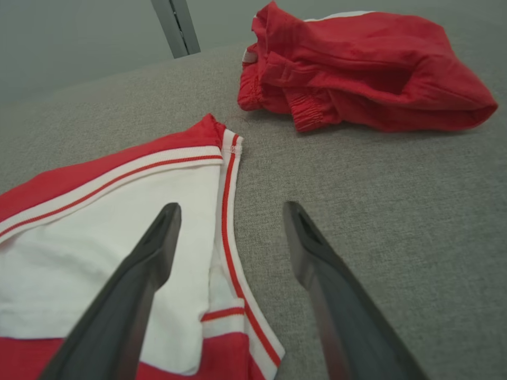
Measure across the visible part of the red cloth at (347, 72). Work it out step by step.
True size: about 18.5 cm
Edge pixels: (244, 62), (484, 86)
Size in the image = sqrt((484 - 244)^2 + (86 - 62)^2) = 241 px
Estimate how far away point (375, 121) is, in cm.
17.5
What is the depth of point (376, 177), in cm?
16.1
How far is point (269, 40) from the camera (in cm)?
16.5
